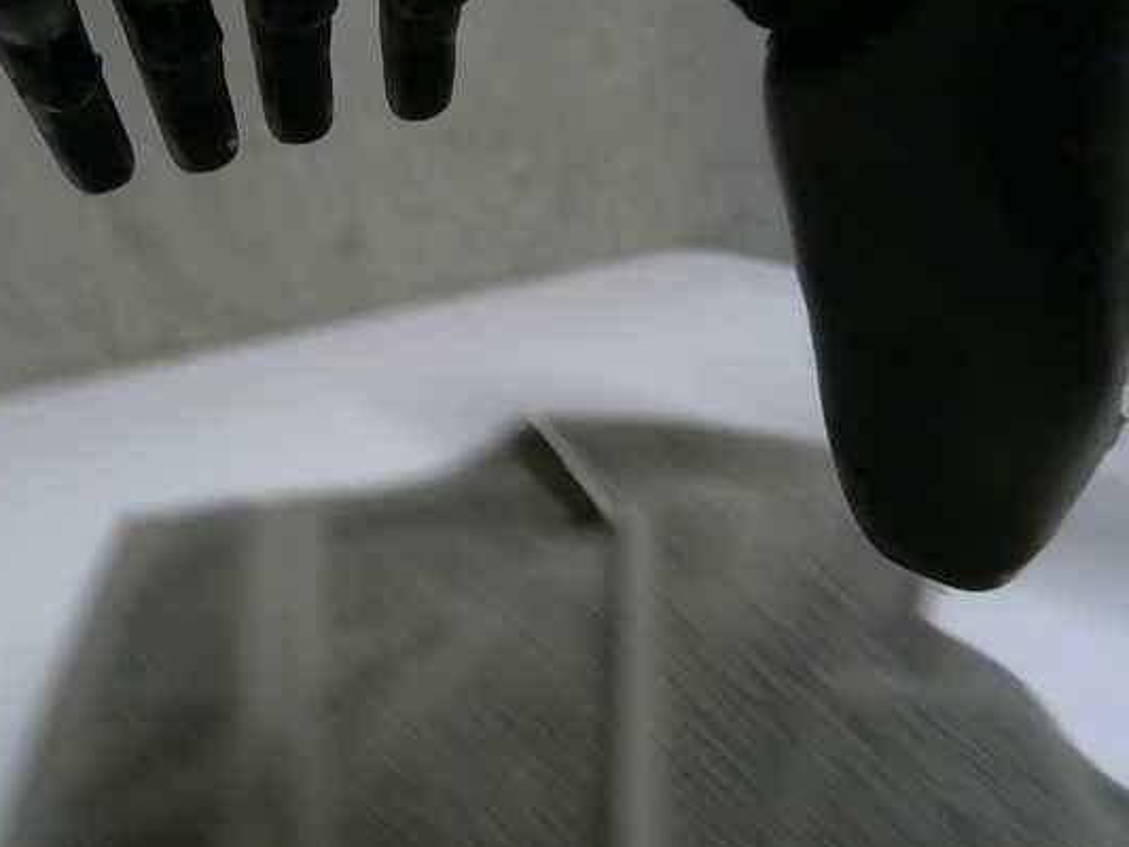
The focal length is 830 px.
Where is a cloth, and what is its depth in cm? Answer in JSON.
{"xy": [405, 695], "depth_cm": 28.2}
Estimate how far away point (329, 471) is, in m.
0.47
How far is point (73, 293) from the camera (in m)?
0.65
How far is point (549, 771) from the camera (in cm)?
24.7
